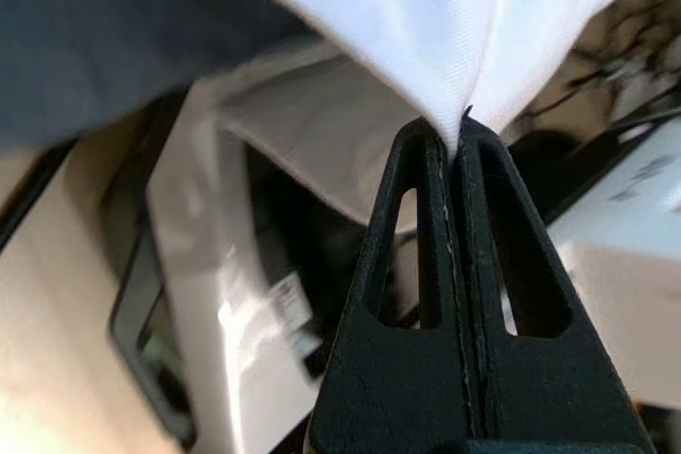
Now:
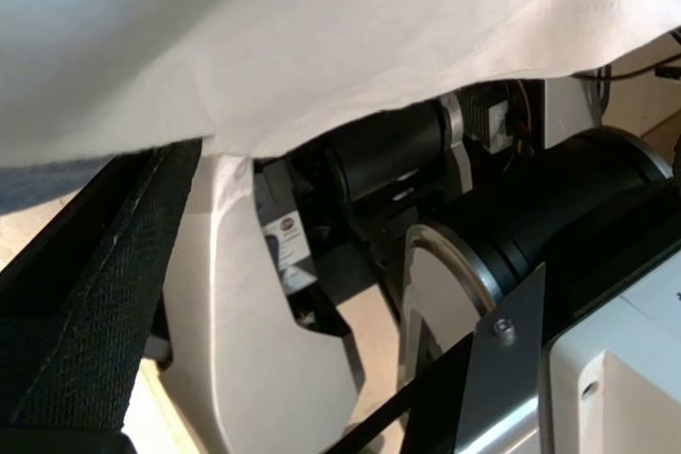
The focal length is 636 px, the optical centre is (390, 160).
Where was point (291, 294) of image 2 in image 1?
[303, 358]
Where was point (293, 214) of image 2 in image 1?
[291, 277]
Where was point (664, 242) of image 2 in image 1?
[598, 170]
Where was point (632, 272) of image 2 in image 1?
[579, 192]
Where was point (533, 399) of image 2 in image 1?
hidden
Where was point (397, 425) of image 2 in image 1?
hidden
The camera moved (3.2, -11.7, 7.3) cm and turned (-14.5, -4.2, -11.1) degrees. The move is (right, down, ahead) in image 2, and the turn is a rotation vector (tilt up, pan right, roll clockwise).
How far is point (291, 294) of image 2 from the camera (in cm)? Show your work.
Match in image 1: (303, 358)
Lens distortion: small
With the camera's turn undone = (303, 358) rotated by (14.5, 4.2, 11.1) degrees = (333, 176)
Disparity in y = 176 - 294 = -118 px
Pixels from centre = 176 - 160 = 16 px
Depth = (focal length * move down - pixels from centre * move ahead) / disparity = (636 * (-11.7) - 16 * 7.3) / (-118) = (-7441.2 - 116.8) / (-118) = -7558 / (-118) = 64.1 cm
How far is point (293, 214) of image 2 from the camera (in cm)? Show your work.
Match in image 1: (291, 277)
Lens distortion: small
With the camera's turn undone = (291, 277) rotated by (14.5, 4.2, 11.1) degrees = (334, 99)
Disparity in y = 99 - 214 = -115 px
Pixels from centre = 99 - 160 = -61 px
Depth = (focal length * move down - pixels from centre * move ahead) / disparity = (636 * (-11.7) - (-61) * 7.3) / (-115) = (-7441.2 - (-445.3)) / (-115) = -6995.9 / (-115) = 60.8 cm
